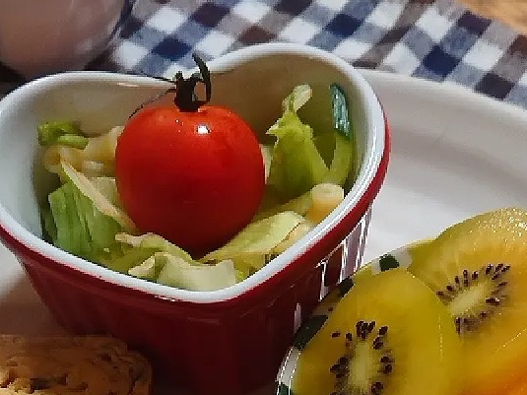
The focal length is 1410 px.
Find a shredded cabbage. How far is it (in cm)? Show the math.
Pixel: (165, 263)
Edge pixels: (42, 224), (350, 170)
Size in the image = sqrt((350 - 42)**2 + (224 - 170)**2) = 313 px
Real size ~ 7.2 cm
Distance = focal length * real size / size in the image = 1410 * 7.2 / 313 = 32.4 cm
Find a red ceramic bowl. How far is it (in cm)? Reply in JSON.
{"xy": [172, 315], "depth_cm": 30.2}
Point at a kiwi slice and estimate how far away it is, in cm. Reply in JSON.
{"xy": [376, 377], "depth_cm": 29.9}
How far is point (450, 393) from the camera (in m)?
0.29
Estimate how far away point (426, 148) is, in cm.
37.7
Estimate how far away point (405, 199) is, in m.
0.37
